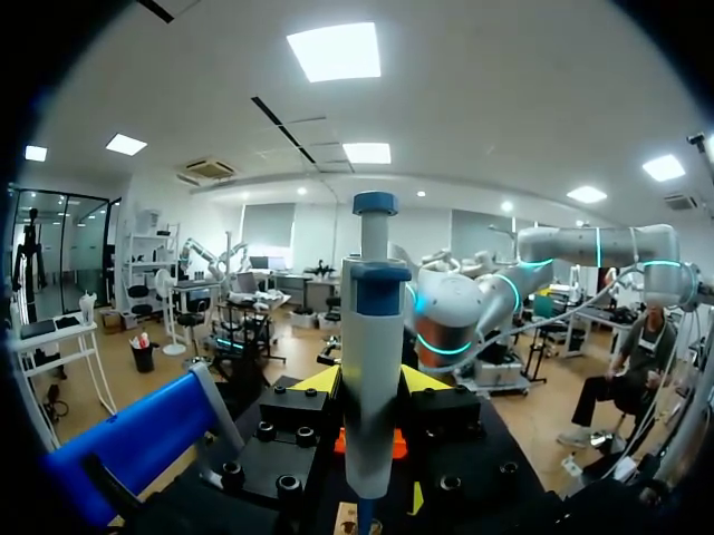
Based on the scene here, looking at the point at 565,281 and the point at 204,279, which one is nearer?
the point at 204,279

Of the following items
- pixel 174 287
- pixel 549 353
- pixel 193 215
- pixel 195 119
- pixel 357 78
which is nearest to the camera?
pixel 357 78

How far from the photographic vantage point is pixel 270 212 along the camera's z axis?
17.612 feet

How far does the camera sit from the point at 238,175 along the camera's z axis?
353.4 cm

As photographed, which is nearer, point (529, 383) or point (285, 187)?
point (529, 383)

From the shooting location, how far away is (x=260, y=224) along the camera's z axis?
541.6 centimetres

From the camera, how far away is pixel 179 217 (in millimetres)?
3657

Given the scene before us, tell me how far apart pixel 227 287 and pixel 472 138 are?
3337 mm

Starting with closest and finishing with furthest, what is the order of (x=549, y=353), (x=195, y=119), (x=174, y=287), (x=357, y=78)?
(x=357, y=78), (x=195, y=119), (x=174, y=287), (x=549, y=353)

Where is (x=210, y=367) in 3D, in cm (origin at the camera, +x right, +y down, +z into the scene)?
(-165.8, 92.8, 196.3)

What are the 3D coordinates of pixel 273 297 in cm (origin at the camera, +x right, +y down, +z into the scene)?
(-90.6, 17.3, 215.3)

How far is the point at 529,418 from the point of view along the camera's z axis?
1379mm

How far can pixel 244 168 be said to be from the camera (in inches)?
129.50

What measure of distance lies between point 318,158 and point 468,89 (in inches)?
93.25

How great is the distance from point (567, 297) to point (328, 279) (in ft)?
16.375

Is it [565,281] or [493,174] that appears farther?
[565,281]

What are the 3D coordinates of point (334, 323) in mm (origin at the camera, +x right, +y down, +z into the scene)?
(-517, 683, 3551)

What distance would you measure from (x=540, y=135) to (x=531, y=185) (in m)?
1.622

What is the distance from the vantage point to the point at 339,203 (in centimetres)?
518.6

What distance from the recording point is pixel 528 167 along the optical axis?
2.440 meters

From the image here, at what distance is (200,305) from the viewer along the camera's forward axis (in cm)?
182.5

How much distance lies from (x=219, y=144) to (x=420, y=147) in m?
2.628

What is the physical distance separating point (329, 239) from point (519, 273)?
5.006 meters
